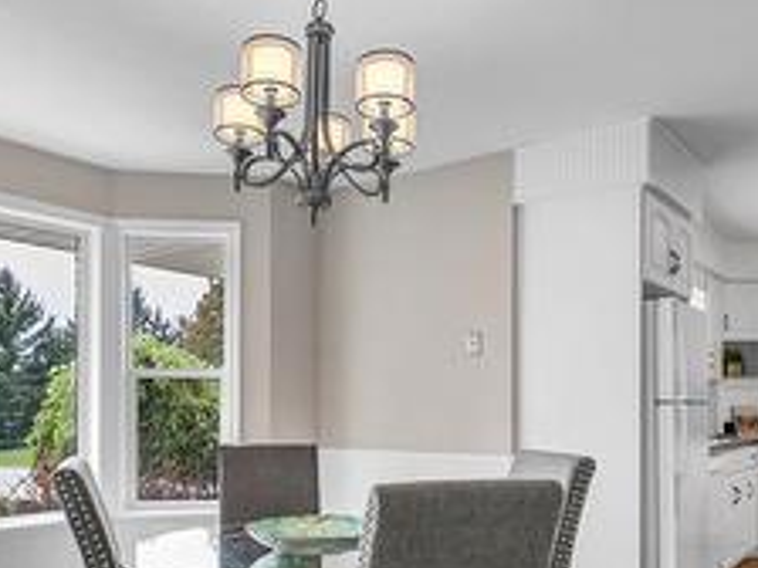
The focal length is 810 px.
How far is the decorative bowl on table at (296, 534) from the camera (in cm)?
225.0
